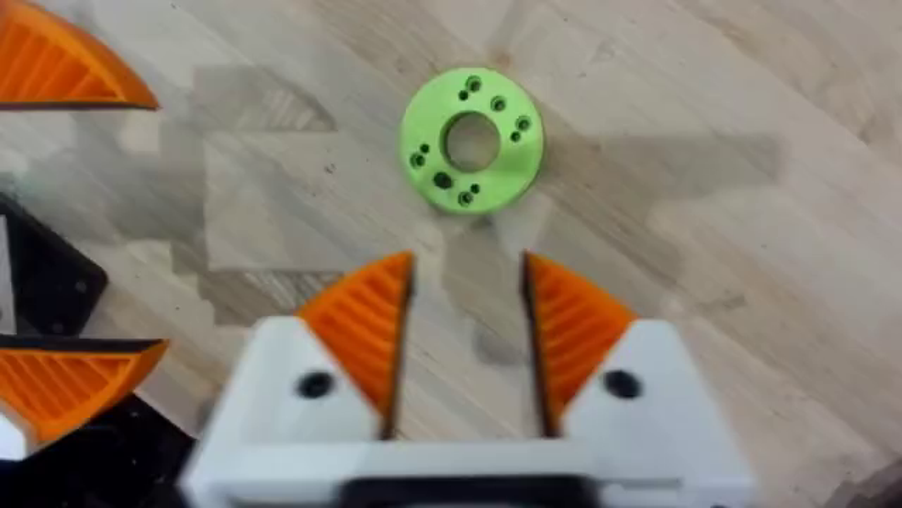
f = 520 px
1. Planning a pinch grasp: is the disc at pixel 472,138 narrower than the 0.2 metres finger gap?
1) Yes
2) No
1)
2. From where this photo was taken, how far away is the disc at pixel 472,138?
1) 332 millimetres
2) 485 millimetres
1)
